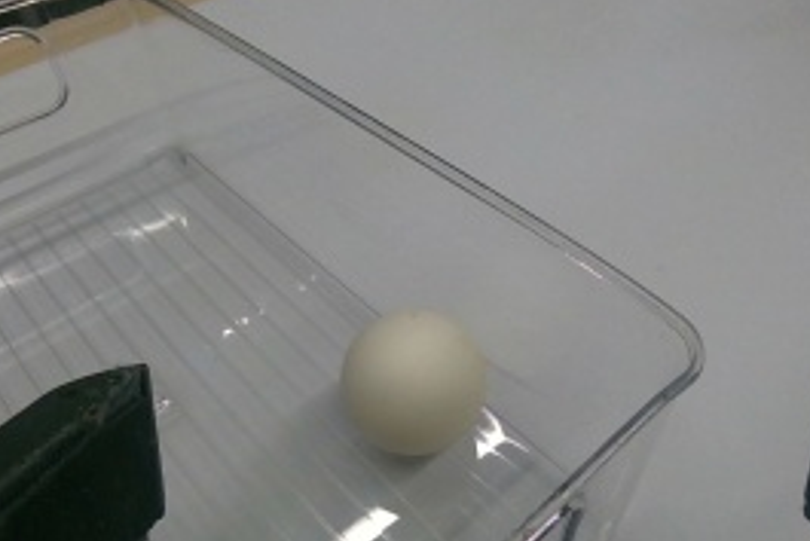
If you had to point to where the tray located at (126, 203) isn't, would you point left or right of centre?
Right.
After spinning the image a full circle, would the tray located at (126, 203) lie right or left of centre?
Left.
